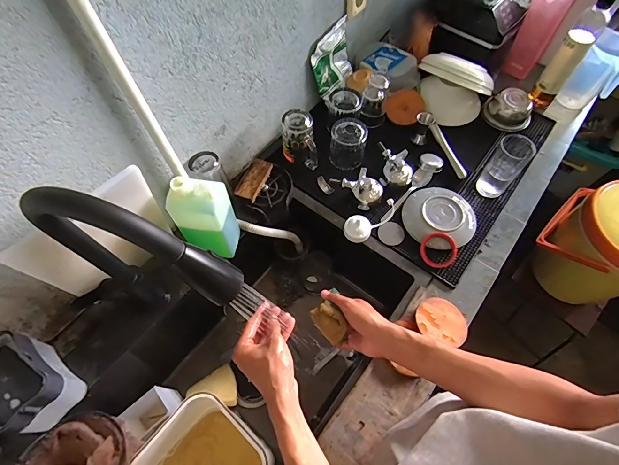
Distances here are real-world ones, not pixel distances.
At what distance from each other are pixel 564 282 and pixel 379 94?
1012mm

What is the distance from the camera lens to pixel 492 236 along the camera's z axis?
2.505 feet

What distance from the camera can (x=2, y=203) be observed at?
1.549 ft

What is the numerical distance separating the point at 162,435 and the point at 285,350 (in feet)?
1.29

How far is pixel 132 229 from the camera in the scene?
35.2cm

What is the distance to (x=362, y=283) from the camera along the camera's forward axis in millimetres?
896

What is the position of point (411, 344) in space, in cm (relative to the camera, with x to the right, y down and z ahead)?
(15.7, 17.0, 52.6)

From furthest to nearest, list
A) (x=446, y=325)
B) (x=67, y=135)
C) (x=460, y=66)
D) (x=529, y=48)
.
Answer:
(x=529, y=48), (x=460, y=66), (x=446, y=325), (x=67, y=135)

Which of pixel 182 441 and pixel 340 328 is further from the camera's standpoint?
pixel 182 441

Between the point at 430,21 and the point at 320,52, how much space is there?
0.34m

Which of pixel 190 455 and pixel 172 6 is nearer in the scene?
pixel 172 6

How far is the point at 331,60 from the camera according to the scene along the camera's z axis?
89.7 centimetres

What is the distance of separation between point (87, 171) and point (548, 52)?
1287mm

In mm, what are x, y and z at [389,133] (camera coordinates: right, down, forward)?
(219, -267, 924)

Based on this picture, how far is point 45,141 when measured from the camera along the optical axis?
0.47 m

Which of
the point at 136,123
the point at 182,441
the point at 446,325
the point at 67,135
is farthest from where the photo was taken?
the point at 182,441

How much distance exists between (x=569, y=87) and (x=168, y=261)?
48.68 inches

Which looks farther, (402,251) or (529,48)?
(529,48)

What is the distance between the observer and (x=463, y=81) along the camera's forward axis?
0.85 m

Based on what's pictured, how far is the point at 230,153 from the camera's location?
79.3 cm

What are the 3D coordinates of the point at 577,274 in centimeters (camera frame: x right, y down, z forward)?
(95.9, 14.9, 119.9)

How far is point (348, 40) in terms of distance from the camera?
910mm

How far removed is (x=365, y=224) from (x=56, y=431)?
65.2cm
